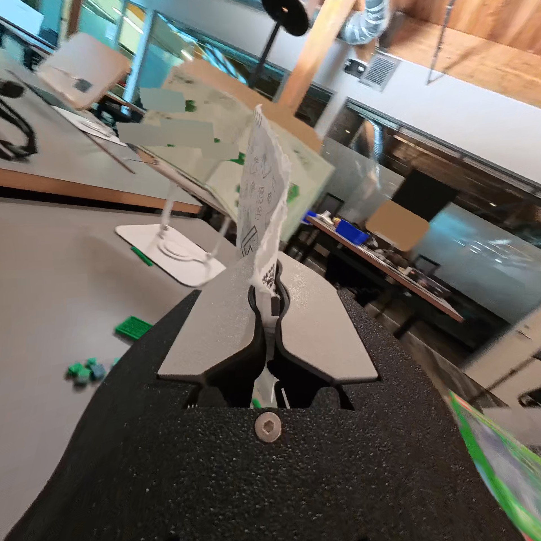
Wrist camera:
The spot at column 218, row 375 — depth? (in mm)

64 millimeters

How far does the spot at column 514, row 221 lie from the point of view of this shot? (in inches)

115.6 inches

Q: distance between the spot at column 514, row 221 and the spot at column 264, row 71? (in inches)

177.2 inches

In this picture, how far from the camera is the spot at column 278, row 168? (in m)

0.090 meters

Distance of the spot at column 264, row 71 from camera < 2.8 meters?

no

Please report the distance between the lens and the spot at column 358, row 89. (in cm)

336.8 centimeters

